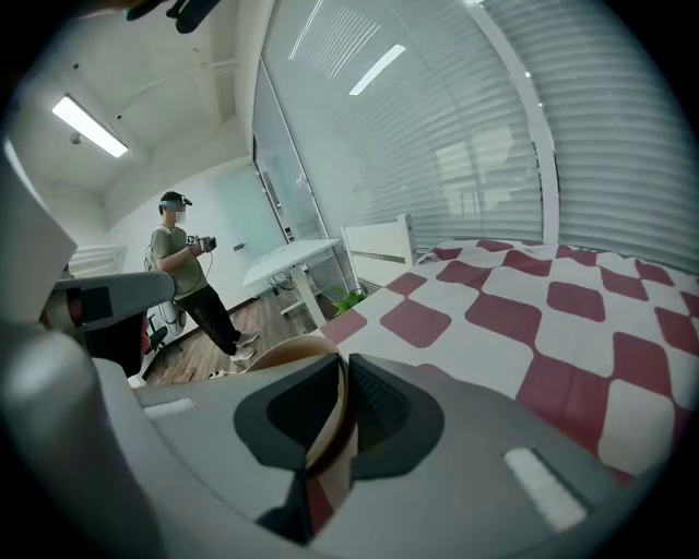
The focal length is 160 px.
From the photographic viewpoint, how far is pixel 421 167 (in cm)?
38.8

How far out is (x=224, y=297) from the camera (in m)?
2.408

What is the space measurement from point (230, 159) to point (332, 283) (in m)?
2.727

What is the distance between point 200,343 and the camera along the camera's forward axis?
6.185 ft

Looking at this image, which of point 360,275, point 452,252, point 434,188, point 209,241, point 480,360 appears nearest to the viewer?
point 480,360

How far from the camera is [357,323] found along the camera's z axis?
23.6 centimetres

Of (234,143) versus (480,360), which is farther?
(234,143)

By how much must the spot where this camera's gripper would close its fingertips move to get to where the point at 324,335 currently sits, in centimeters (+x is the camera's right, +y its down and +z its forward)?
(-2.7, 3.7, 12.8)

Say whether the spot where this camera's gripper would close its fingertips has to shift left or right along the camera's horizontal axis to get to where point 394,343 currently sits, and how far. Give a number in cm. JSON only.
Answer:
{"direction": "right", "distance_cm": 6.2}

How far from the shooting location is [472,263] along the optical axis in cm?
26.0

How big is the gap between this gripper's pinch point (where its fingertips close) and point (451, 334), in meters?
0.136

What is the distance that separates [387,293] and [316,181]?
865mm

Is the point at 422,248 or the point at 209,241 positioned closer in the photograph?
the point at 422,248

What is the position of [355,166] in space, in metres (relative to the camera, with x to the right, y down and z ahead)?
(0.031, -0.427, 0.583)

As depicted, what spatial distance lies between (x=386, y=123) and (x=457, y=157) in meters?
0.241

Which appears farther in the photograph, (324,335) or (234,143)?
(234,143)

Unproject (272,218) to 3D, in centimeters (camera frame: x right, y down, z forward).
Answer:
(-126.4, -94.0, 256.4)

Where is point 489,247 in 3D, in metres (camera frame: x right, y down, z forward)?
(0.295, -0.057, 0.279)

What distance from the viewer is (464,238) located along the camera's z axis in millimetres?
391

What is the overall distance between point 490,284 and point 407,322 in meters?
0.141

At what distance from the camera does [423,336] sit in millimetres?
175

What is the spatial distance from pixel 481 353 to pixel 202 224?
3.239 meters

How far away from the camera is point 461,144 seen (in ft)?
0.893

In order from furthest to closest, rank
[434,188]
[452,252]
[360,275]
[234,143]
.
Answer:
1. [234,143]
2. [360,275]
3. [434,188]
4. [452,252]

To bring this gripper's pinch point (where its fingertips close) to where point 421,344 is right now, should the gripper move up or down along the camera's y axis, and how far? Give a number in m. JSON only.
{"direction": "down", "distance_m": 0.024}

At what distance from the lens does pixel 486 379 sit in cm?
10.5

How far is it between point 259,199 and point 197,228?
1.129 meters
